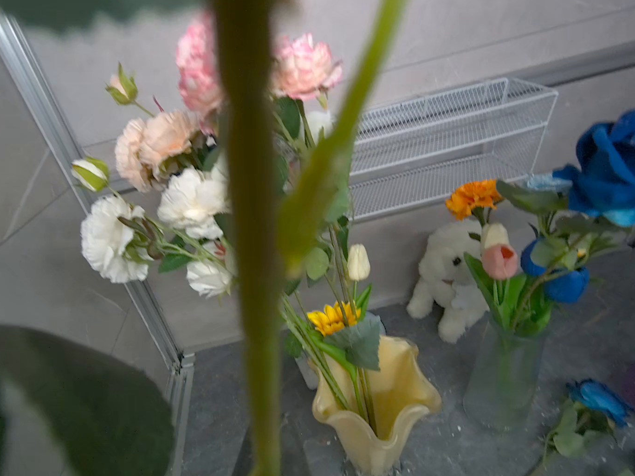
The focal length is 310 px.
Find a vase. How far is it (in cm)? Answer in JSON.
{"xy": [398, 384], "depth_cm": 39.8}
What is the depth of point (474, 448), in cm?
48.9
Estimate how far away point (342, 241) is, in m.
0.33
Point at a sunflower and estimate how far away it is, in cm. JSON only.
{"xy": [475, 195], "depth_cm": 41.2}
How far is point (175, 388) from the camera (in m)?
0.71
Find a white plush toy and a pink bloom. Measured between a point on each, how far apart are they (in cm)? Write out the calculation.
White plush toy: pixel (447, 286), depth ≈ 61.6 cm
Pink bloom: pixel (305, 73), depth ≈ 23.4 cm
Gap in the image plane ≈ 36.8 cm
Depth gap = 61.6 - 23.4 = 38.2 cm
Straight-line distance = √(gap in the image plane² + depth gap²) = √(36.8² + 38.2²) = 53.0 cm
